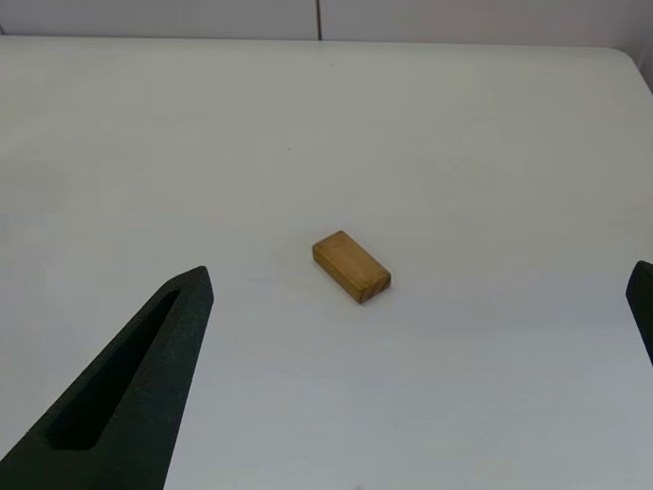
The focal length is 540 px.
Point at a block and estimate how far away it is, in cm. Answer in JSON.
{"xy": [343, 257], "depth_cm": 39.8}
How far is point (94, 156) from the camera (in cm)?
51.3
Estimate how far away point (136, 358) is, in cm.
9.6
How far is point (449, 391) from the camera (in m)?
0.345
